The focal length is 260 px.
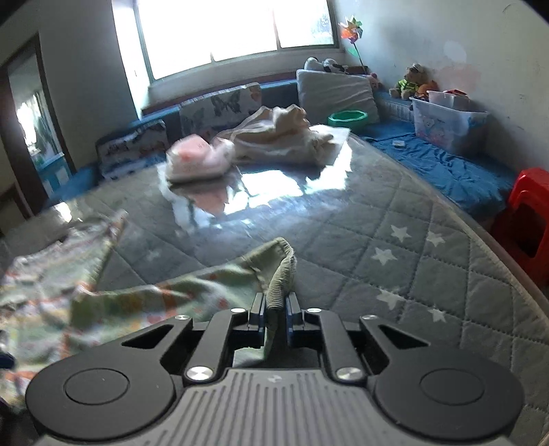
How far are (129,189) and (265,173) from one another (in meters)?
0.31

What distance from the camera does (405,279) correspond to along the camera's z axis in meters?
0.19

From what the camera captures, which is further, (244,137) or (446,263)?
(244,137)

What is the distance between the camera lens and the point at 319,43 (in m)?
2.21

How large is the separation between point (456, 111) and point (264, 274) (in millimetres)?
1340

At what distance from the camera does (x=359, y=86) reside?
164.4 cm

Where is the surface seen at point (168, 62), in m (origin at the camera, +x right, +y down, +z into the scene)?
(-1.126, -1.867, 2.070)

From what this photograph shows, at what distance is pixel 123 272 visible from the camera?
0.852ft

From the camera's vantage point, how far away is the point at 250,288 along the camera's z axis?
0.679ft

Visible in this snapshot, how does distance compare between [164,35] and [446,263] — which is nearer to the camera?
[446,263]

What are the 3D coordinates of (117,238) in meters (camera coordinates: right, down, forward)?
(-0.232, 0.000, 0.327)

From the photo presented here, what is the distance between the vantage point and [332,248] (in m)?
0.24

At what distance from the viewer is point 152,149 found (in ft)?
5.43

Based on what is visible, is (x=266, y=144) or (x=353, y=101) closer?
(x=266, y=144)

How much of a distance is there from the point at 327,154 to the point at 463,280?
1.032 ft

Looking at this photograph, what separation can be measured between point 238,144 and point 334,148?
176 millimetres

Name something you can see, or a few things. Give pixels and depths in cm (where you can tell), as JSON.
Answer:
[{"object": "folded pink garment", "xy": [196, 160], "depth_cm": 41.1}, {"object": "green bowl", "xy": [346, 118]}, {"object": "plastic box", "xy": [446, 120], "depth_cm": 101.4}, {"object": "red stool", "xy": [524, 212]}, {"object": "ribbed cuff", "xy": [279, 285]}]

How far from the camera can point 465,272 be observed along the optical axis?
7.00 inches
